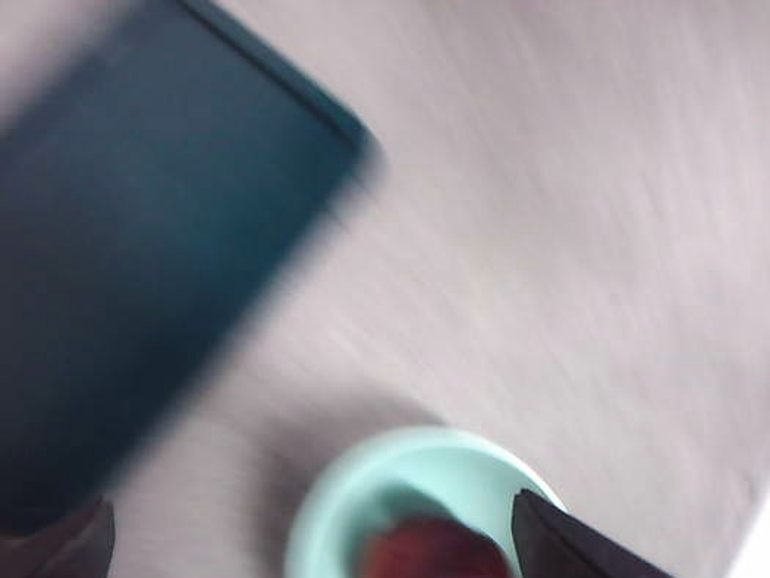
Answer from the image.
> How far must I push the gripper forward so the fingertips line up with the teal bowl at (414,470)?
Approx. 174mm.
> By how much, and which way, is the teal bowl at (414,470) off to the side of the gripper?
About 46mm right, I think.
